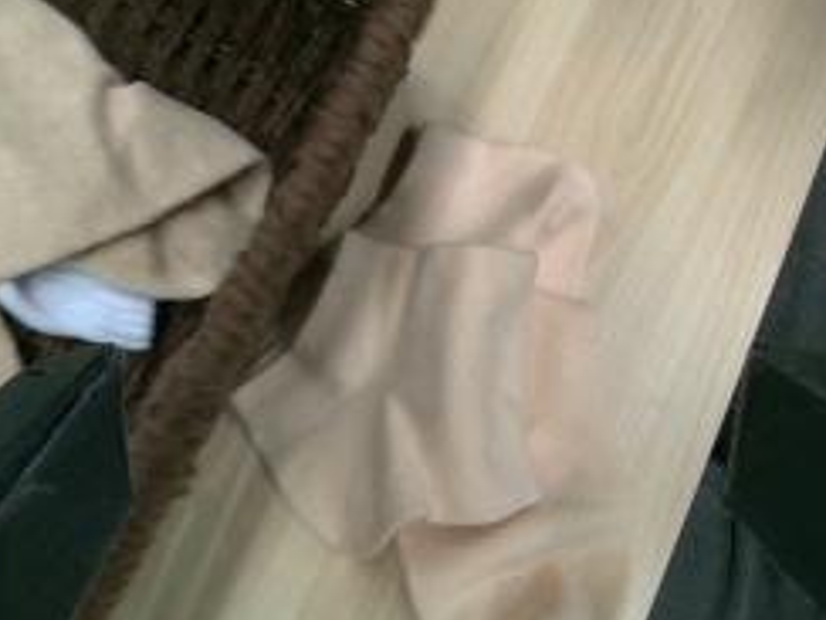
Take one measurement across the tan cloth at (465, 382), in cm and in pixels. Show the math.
Actual span: about 12.3 cm
Opposite edges: (326, 287), (626, 491)
Span in the image = sqrt((626 - 326)^2 + (491 - 287)^2) = 363 px
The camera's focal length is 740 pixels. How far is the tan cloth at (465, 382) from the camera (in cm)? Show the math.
Depth = focal length * actual span / span in the image = 740 * 12.3 / 363 = 25.1 cm
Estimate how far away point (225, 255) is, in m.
0.218
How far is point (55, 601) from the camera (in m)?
0.074
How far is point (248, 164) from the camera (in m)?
0.217
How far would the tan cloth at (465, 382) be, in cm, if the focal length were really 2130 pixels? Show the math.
Depth = focal length * actual span / span in the image = 2130 * 12.3 / 363 = 72.2 cm
